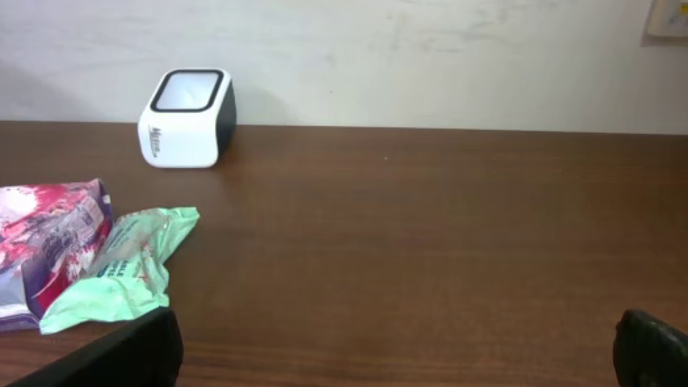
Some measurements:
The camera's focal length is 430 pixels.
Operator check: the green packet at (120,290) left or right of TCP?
left
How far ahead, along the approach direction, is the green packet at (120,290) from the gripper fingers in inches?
6.4 inches
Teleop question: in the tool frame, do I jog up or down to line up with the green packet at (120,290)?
down
